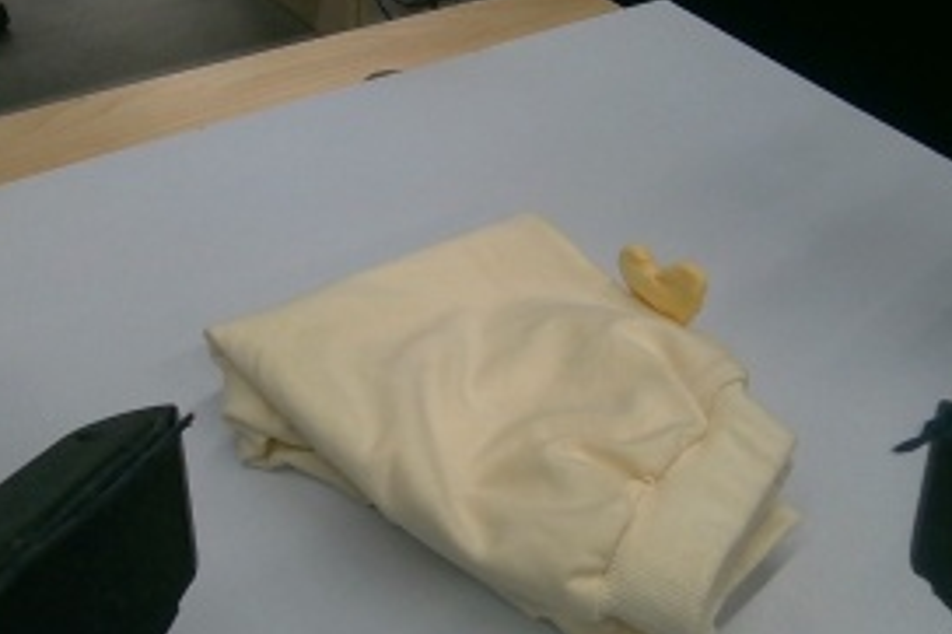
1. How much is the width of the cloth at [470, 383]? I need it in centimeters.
19.0 centimeters
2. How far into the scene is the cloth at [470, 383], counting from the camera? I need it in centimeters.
28.3 centimeters
